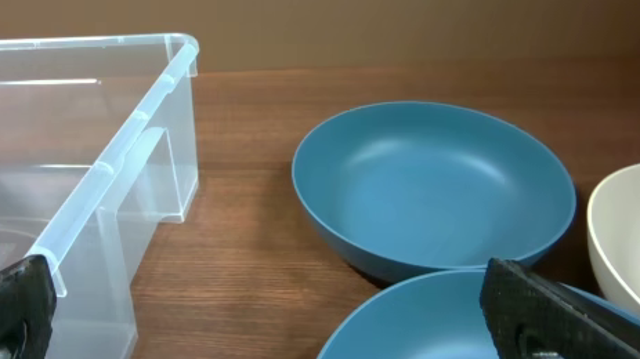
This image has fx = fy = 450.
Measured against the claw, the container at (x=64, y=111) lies left.
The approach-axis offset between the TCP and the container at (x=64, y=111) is 306 millimeters.
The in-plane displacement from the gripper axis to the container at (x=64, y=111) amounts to 202 millimeters left and 99 millimeters down.
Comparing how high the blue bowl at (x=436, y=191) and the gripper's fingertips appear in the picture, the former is higher.
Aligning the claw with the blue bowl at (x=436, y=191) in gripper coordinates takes 132 millimeters right and 147 millimeters down.
